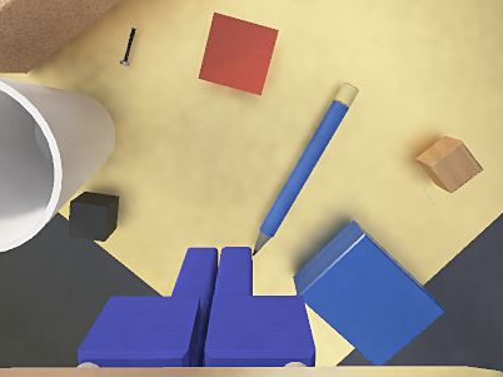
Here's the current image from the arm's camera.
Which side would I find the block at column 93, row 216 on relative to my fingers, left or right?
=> left
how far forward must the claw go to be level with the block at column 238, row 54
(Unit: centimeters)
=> around 10.7 centimeters
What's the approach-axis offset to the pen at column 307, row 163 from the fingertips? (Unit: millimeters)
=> around 131 millimeters
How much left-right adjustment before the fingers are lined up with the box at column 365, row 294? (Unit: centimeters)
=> 8.3 centimeters right
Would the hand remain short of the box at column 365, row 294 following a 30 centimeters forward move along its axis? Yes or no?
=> no
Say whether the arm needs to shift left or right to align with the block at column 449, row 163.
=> right
